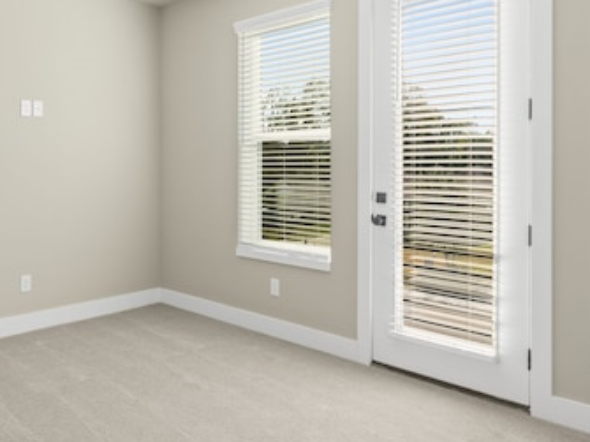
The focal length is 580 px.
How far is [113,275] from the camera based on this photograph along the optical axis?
4.80 m

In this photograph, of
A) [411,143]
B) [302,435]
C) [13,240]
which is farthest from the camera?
[13,240]

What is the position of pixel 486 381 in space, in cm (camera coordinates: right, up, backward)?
(99, -83, -322)

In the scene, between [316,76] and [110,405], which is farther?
[316,76]

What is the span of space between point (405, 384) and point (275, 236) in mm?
1415

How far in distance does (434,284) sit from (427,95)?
42.0 inches

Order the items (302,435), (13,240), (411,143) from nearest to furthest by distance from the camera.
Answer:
(302,435) → (411,143) → (13,240)

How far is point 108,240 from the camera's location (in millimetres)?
4739

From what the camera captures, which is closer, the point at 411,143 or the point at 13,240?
the point at 411,143

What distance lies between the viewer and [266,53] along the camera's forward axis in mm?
4220

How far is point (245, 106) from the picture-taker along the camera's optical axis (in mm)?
4380

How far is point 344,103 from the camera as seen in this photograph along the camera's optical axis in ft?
12.2

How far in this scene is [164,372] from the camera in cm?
346

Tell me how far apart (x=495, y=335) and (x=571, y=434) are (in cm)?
53

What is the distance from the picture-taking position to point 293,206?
4.15 metres

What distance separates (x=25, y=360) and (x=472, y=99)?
10.2 ft

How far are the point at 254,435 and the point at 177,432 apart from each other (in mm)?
361

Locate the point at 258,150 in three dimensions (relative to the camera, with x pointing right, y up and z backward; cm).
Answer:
(-29, 55, -437)

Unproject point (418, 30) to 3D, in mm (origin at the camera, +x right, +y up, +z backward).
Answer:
(697, 1097, -3317)

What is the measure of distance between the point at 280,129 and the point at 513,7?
5.75 ft

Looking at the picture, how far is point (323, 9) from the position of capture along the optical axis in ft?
12.4

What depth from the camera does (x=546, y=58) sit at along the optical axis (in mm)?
2881

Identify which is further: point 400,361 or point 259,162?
point 259,162
